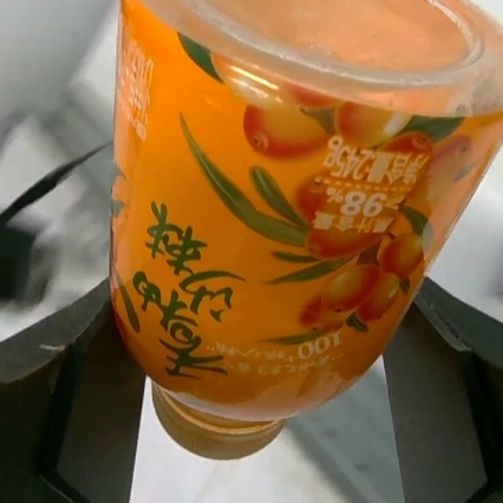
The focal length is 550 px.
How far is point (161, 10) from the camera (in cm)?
6.6
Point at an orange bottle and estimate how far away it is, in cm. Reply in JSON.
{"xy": [316, 101], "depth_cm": 6.0}
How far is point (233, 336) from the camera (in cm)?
8.0
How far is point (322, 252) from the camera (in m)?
0.071
